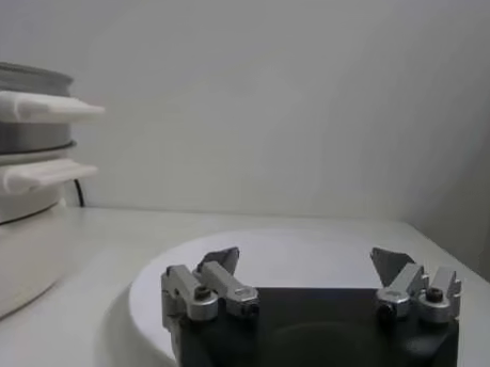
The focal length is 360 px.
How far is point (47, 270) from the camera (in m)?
0.348
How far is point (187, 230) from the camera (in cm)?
57.9
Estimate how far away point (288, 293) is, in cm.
15.8
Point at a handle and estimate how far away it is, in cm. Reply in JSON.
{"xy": [19, 107], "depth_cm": 27.7}
